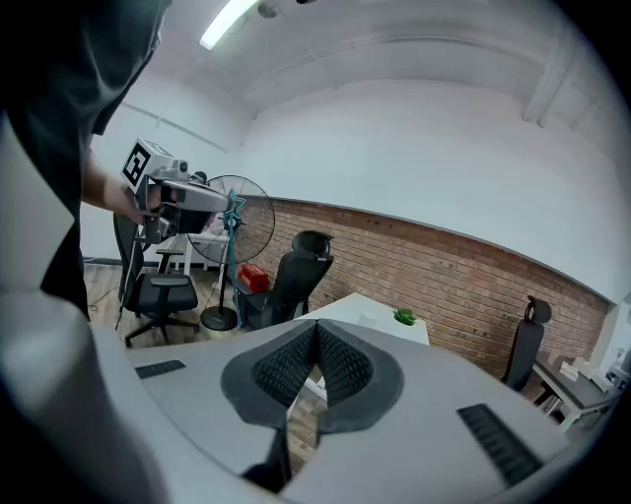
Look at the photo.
Input: the surface at [215, 175] further than 1 m from cam
Output: Yes.
Input: the surface at [262, 289] further than 2.9 m from cam
Output: No.
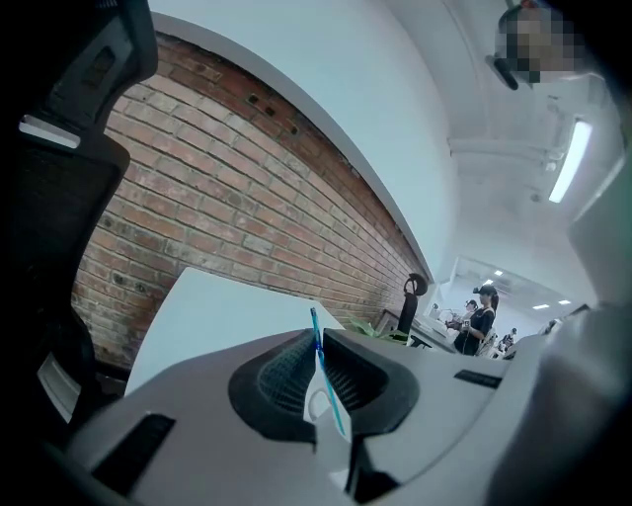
Input: the surface at [347, 139] further than 1 m from cam
Output: No.
Input: the surface at [372, 141] further than 0.2 m from cam
Output: Yes.
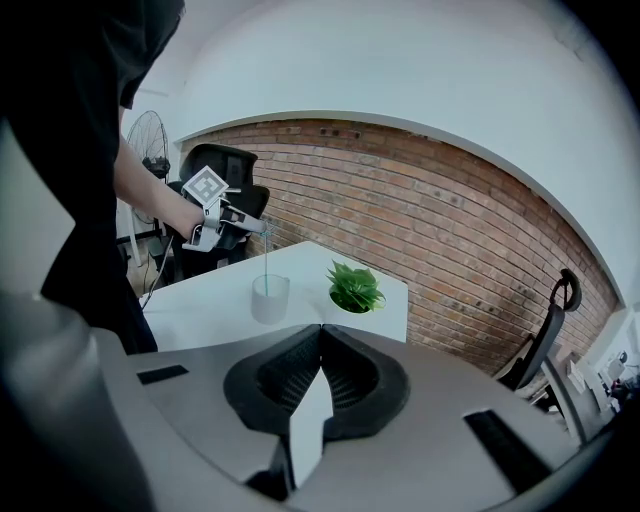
Input: the surface at [396, 266] further than 2 m from cam
Output: No.
Input: the surface at [301, 229] further than 0.5 m from cam
Output: Yes.
